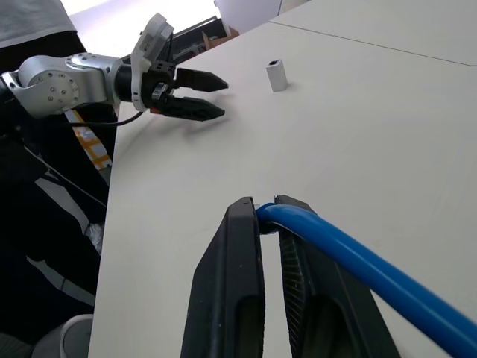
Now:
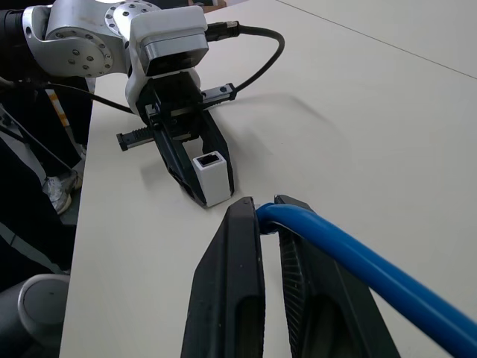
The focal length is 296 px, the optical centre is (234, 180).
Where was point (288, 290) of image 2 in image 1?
on the gripper
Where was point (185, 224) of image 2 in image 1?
[153, 269]
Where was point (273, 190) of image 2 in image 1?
hidden
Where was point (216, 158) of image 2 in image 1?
moved
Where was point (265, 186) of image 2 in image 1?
hidden
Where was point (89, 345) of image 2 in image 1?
out of view
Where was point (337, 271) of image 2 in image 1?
on the gripper
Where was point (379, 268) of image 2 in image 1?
on the gripper
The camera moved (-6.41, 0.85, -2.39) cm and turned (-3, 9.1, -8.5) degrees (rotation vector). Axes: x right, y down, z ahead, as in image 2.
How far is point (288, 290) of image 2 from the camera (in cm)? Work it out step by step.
In image 1: it moves with the camera, so can't triangulate
Depth ≈ 7.4 cm
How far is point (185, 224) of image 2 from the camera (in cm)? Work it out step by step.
In image 1: (153, 269)
Lens distortion: small
With the camera's turn undone = (153, 269) rotated by (3, -9.1, 8.5) degrees = (89, 240)
Parallax in x = 89 - 185 = -96 px
Pixels from centre = 89 - 234 = -145 px
Depth = (focal length × move right - pixels from centre × move ahead) / parallax = (296 × (-6.41) - (-145) × (-2.39)) / (-96) = (-1897.36 - 346.55) / (-96) = -2243.91 / (-96) = 23.4 cm
